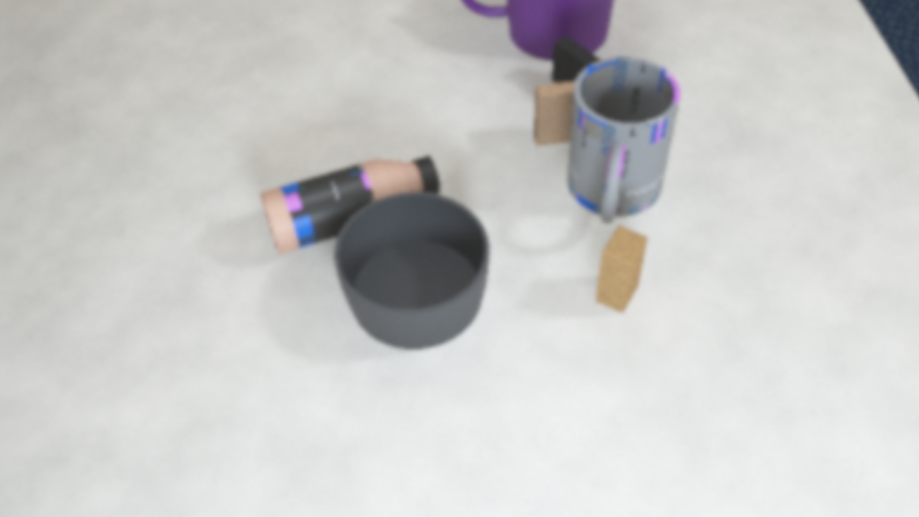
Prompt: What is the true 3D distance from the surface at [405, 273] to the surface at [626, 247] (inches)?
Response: 6

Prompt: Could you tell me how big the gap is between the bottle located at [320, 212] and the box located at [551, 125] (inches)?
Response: 4

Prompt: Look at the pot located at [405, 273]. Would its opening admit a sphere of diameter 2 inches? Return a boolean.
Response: True

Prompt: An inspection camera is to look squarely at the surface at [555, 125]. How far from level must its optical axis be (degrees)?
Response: 0

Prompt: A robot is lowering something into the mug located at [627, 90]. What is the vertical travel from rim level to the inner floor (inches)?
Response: 3

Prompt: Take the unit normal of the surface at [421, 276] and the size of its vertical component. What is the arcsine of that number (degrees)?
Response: 90

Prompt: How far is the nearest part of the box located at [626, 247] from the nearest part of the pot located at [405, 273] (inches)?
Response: 3

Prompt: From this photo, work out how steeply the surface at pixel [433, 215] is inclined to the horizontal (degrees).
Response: 86

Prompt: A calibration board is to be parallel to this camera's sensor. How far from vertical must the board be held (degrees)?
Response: 52

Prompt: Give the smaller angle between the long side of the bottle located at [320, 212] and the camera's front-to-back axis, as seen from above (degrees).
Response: 71

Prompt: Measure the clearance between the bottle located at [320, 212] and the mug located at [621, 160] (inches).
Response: 4

